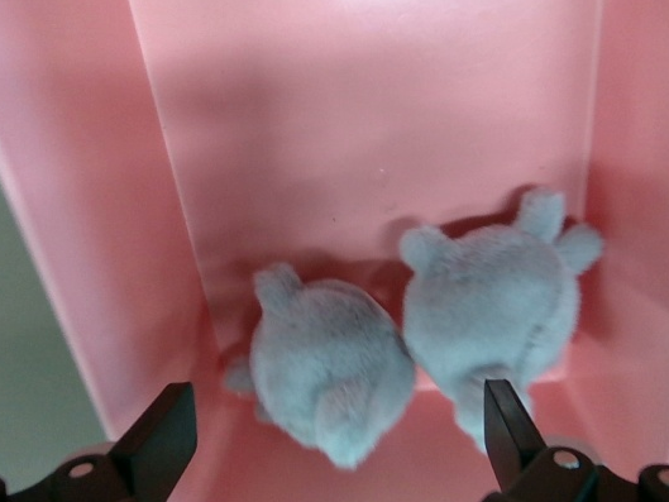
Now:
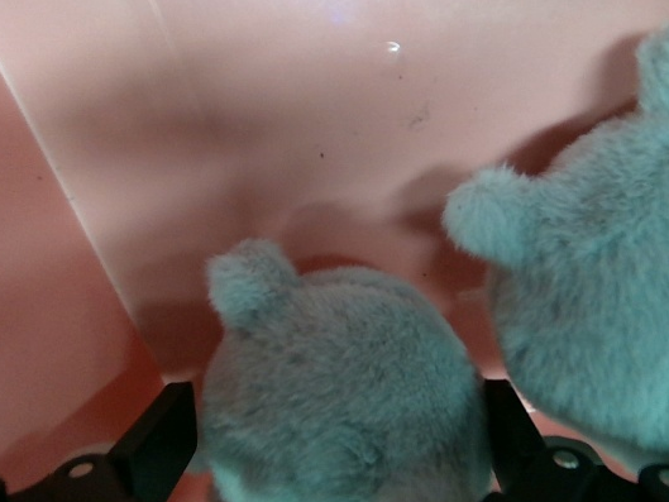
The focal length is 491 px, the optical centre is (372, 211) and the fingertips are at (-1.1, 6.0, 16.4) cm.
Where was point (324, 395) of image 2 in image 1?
[305, 343]
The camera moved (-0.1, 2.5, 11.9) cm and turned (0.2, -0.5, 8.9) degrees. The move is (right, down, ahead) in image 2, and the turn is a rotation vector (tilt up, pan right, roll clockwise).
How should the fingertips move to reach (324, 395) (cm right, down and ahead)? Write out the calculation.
Match in image 1: (305, 343)
Lens distortion: small
Corrected for the turn = (305, 343) rotated by (-0.2, 0.5, -8.9) degrees = (331, 353)
Parallax in y = 353 - 395 = -42 px
Pixels from centre = 353 - 211 = 142 px
Depth = (focal length * move down - pixels from centre * move ahead) / parallax = (491 * 2.5 - 142 * 11.9) / (-42) = (1227.5 - 1689.8) / (-42) = -462.3 / (-42) = 11.0 cm
Right of the camera = (x - centre x) * depth / focal length = (324 - 372) * 11.0 / 491 = -1.1 cm
Down from the camera = (y - centre y) * depth / focal length = (395 - 211) * 11.0 / 491 = 4.1 cm
Offset = (right, down, depth) - fingertips = (-1.1, 4.1, 11.0) - (-1.1, 6.0, 16.4) = (0.0, -1.9, -5.4) cm
Between the fingers? no
